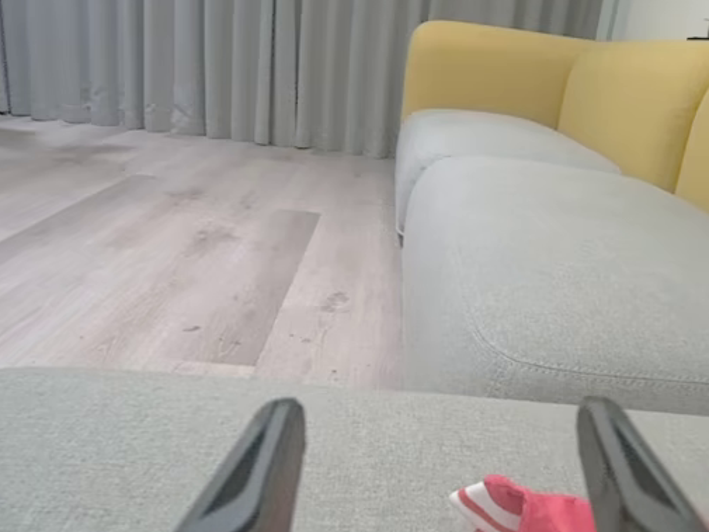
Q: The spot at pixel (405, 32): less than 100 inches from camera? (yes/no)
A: No
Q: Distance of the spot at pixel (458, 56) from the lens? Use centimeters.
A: 278.1 centimeters or so.
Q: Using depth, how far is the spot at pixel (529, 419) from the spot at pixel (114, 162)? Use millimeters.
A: Just about 2779 millimeters.
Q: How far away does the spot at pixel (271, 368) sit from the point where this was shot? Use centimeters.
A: About 126.1 centimeters from the camera.
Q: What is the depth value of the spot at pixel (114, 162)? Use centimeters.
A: Its depth is about 291.9 centimeters.
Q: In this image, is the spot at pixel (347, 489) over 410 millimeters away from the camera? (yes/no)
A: No
